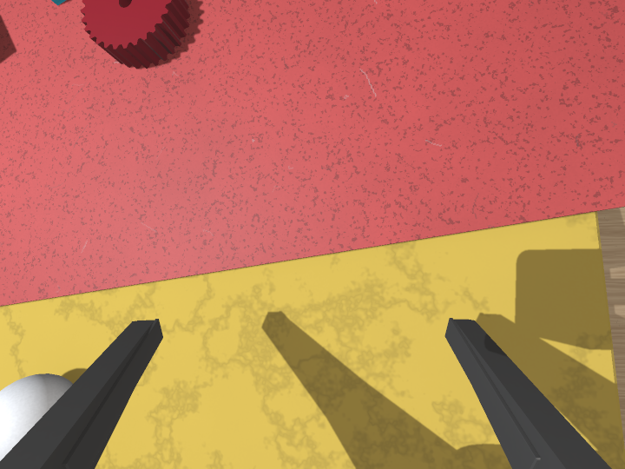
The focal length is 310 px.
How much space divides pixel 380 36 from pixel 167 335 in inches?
5.95

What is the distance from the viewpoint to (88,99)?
0.149 metres

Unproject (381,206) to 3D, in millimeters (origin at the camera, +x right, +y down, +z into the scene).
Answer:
(26, -11, 120)

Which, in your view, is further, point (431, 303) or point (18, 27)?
point (18, 27)

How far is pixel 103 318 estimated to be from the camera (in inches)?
5.42

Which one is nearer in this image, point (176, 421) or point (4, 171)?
point (176, 421)

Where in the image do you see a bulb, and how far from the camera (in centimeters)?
(27, 406), 11.2 centimeters

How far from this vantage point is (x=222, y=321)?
5.05 inches

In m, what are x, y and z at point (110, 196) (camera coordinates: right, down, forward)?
(-0.090, -0.017, 0.141)

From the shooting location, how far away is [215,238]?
130 millimetres

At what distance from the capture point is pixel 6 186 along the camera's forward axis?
15.2cm

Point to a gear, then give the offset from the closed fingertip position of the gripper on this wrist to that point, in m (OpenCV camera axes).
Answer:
[136,29], offset (-0.071, -0.112, 0.042)

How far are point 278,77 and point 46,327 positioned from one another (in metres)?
0.152

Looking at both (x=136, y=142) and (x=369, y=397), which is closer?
(x=369, y=397)

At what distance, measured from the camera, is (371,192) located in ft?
0.397

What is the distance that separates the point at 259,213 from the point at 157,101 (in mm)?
72

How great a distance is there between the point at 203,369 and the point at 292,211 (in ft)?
0.241

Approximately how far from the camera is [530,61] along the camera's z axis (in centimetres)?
11.6

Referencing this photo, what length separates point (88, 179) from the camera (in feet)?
0.472
